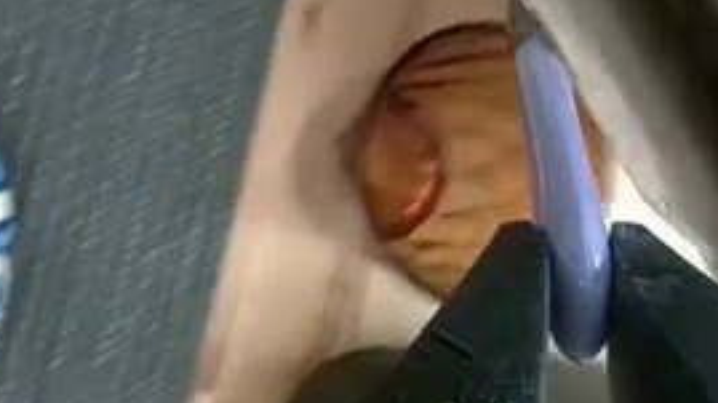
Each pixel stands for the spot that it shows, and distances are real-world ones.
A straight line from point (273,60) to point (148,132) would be 2.2 in long.
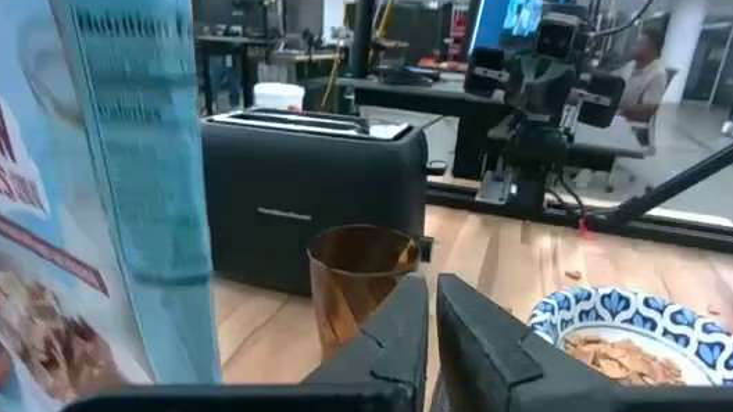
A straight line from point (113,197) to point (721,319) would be 23.8 in long.
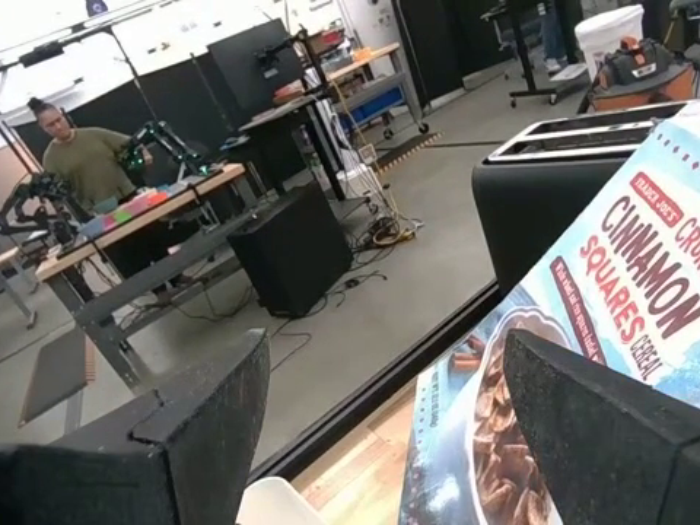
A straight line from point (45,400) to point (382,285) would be 87.8 in long.
